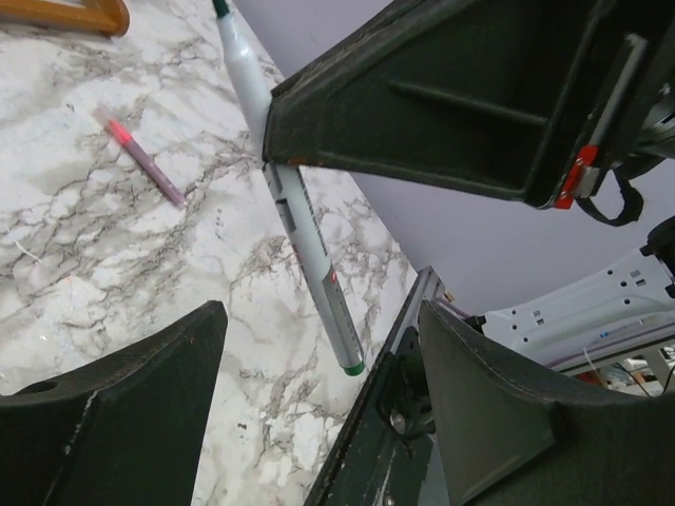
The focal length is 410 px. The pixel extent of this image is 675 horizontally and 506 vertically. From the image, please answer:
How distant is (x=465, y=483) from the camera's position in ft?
0.310

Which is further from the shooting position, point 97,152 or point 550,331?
point 550,331

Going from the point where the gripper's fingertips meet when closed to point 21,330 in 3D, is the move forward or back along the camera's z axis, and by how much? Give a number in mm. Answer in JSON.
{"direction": "forward", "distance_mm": 119}

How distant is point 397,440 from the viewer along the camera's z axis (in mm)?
516

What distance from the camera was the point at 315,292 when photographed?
13.5cm

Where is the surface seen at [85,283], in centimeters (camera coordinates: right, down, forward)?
(-19.6, 1.9, 31.5)

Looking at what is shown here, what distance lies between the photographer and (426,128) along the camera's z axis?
0.117 metres

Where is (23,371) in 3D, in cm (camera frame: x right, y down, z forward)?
(-20.1, 7.2, 25.9)

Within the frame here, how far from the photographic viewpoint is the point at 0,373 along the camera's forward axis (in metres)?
0.250

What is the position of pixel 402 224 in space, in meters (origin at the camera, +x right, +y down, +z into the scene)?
(0.125, -0.070, 0.842)

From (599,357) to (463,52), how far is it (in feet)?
2.745

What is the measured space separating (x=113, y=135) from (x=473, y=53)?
0.390m

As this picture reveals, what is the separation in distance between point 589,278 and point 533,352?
0.338 ft

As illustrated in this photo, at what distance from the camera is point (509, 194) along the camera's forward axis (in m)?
0.125

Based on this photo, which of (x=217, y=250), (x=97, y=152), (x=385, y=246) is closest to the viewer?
(x=97, y=152)

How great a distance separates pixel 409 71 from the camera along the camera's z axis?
10.8cm

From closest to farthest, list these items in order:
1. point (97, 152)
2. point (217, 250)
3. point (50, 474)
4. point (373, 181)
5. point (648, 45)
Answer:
1. point (50, 474)
2. point (648, 45)
3. point (97, 152)
4. point (217, 250)
5. point (373, 181)

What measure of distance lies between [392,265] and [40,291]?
55.4 cm

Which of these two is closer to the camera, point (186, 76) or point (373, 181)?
point (186, 76)

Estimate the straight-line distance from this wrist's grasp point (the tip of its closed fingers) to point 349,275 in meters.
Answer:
0.469

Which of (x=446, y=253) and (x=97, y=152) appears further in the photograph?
(x=446, y=253)

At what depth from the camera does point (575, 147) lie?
0.375ft

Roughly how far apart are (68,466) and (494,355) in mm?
84

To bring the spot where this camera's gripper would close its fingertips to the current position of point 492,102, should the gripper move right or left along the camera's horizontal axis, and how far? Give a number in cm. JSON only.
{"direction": "right", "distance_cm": 5.2}

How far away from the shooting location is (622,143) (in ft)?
0.388

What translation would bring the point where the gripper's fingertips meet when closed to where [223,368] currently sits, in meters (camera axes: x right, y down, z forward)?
(-0.100, 0.081, 0.225)

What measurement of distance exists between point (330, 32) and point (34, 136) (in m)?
0.567
